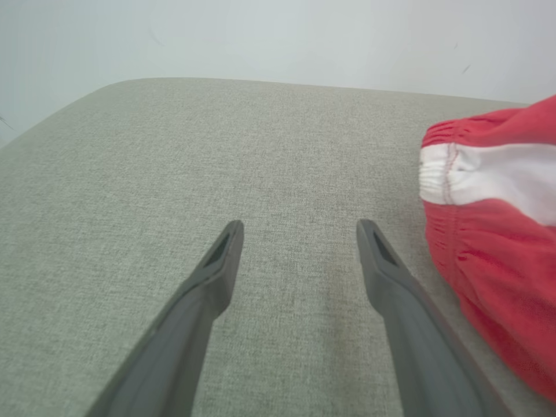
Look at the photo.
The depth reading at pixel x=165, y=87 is 372 millimeters.
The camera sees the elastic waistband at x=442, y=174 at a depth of 114 millimeters.
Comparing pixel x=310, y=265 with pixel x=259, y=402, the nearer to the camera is pixel x=259, y=402.
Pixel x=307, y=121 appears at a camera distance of 277 millimeters.
